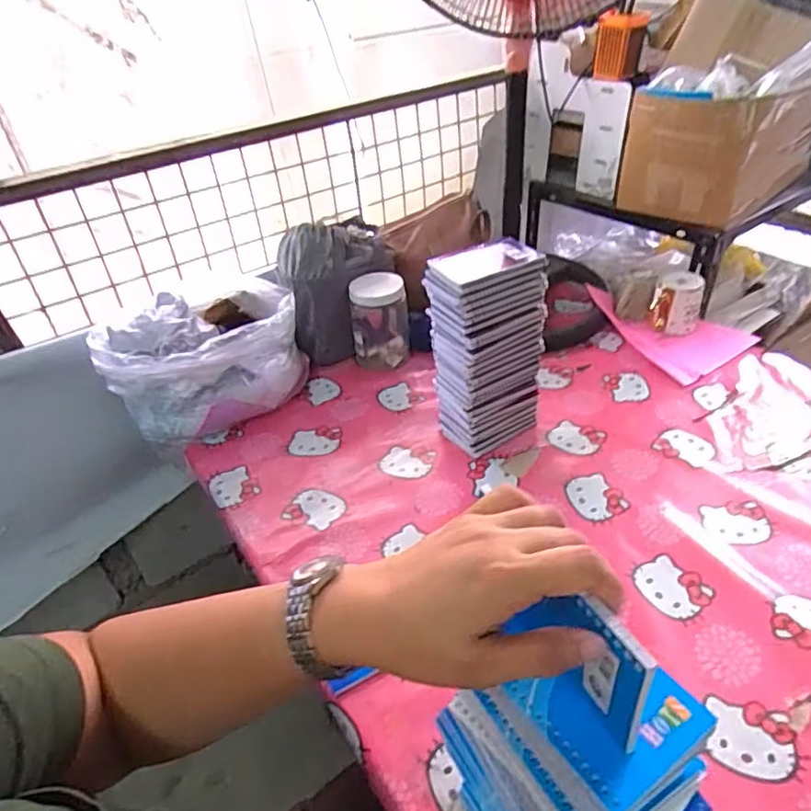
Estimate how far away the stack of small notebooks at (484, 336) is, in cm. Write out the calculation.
Edges: (481, 244), (503, 444)
Real span ≈ 29.1 cm
Span in the image = √((503 − 481)² + (444 − 244)²) = 201 px
Focal length ≈ 590 px
Distance = focal length × real span ÷ span in the image = 590 × 29.1 ÷ 201 = 85.4 cm
